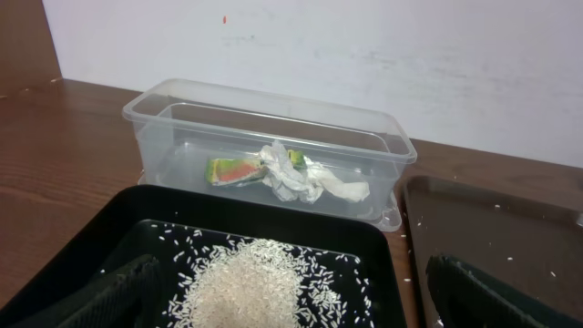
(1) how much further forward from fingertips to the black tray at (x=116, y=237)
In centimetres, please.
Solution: 15.5
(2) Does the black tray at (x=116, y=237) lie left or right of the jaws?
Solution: left
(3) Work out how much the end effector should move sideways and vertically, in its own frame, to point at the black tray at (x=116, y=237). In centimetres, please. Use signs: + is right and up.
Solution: [-17.3, -11.8]
